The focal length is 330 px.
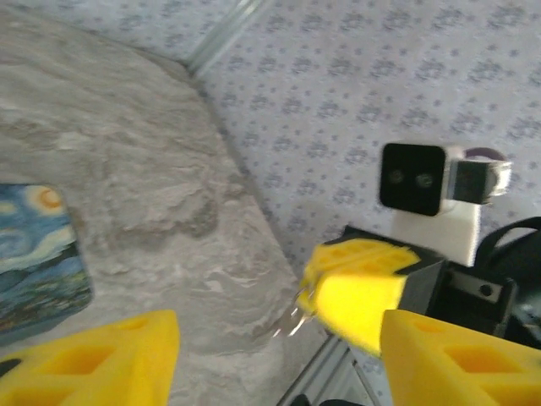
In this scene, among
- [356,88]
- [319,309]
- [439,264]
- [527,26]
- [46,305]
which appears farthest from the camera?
[356,88]

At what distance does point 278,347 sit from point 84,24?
67.7 centimetres

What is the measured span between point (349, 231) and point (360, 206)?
0.485m

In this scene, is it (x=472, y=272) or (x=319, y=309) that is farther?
(x=472, y=272)

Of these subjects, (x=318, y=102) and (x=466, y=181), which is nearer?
(x=466, y=181)

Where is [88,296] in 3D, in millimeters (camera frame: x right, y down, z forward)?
(-171, 85, 301)

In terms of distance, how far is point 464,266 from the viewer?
7.30 inches

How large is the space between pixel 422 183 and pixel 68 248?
1.008ft

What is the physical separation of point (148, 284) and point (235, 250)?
0.195 m

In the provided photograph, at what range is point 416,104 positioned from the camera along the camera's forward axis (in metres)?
0.620

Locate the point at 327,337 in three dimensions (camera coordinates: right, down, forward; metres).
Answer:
(0.111, 0.281, 0.692)

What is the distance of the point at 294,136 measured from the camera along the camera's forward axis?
74.8 centimetres

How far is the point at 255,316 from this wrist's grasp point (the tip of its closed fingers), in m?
0.494

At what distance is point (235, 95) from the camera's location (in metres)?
0.813

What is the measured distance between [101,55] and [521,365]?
2.311ft

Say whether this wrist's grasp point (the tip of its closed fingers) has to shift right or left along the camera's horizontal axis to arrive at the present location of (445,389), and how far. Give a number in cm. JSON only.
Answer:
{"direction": "right", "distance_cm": 3.0}

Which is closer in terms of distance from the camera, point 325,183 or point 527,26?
point 527,26

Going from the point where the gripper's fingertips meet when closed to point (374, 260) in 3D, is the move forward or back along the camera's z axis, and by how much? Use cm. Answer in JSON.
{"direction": "forward", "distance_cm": 6.6}

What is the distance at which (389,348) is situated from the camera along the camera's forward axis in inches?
3.43

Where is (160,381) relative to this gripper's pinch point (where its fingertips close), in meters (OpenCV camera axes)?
(-0.030, 0.009, -0.012)

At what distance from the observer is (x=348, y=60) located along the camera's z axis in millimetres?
671

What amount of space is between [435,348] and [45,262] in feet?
1.054

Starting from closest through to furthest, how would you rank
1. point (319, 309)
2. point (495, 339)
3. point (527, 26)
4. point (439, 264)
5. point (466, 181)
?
point (495, 339), point (319, 309), point (439, 264), point (466, 181), point (527, 26)

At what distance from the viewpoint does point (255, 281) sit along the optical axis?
60.6cm

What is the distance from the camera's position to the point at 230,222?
63.6cm

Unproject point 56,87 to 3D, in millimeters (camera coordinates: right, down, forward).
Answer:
(-322, -171, 483)

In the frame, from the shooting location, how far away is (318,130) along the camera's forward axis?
72.0cm
